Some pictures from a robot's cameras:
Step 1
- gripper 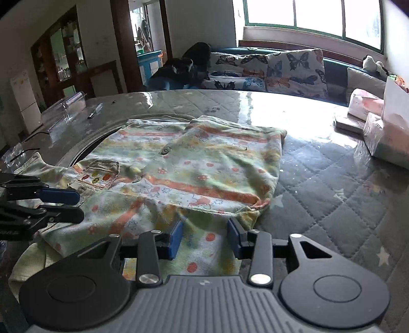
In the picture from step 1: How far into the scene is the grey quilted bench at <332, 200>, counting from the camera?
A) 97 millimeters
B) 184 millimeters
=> B) 184 millimeters
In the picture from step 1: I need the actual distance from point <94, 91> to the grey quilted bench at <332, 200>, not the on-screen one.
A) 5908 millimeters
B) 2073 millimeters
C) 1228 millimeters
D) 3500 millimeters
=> D) 3500 millimeters
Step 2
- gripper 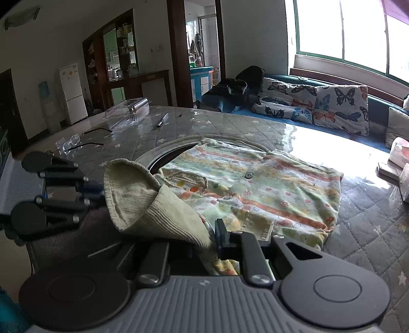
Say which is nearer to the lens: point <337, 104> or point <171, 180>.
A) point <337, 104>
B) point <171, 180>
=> B) point <171, 180>
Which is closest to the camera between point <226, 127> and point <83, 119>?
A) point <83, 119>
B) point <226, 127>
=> B) point <226, 127>
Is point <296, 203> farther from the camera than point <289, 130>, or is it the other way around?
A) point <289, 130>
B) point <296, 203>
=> A) point <289, 130>
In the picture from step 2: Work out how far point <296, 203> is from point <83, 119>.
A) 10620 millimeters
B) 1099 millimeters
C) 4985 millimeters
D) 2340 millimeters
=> C) 4985 millimeters
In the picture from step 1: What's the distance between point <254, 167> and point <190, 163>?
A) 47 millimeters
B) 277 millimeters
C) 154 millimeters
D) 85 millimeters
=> D) 85 millimeters
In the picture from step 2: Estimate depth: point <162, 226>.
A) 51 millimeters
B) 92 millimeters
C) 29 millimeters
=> B) 92 millimeters
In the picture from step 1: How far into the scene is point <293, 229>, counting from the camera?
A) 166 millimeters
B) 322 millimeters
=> A) 166 millimeters
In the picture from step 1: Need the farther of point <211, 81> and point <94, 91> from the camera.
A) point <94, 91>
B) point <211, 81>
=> A) point <94, 91>
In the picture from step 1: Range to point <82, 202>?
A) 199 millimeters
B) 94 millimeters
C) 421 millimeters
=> A) 199 millimeters
